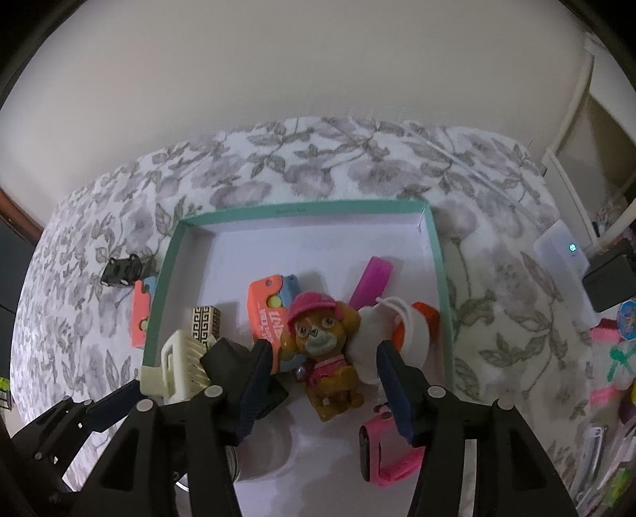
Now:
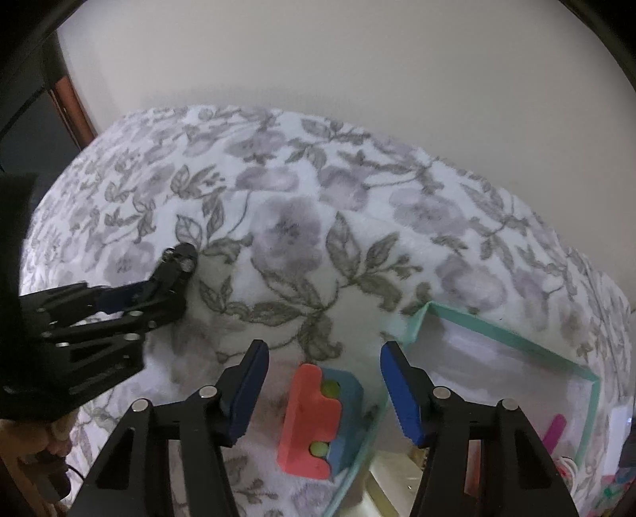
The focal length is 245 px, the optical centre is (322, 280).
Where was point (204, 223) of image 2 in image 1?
[107, 245]
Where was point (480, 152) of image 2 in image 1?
[261, 106]
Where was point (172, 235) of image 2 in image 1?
[94, 259]
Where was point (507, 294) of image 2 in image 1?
[274, 188]
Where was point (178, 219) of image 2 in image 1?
[96, 250]
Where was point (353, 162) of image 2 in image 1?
[175, 168]
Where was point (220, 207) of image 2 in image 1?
[112, 232]
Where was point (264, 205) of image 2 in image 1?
[128, 219]
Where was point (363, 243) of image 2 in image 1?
[170, 211]
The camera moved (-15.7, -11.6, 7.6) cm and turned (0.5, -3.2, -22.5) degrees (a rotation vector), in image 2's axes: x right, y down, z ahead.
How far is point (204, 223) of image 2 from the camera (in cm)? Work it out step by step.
In image 1: (107, 245)
Lens distortion: too large to triangulate
Depth ≈ 20.1 cm
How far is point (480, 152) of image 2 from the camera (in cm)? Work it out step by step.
In image 1: (261, 106)
Lens distortion: too large to triangulate
Depth ≈ 21.6 cm
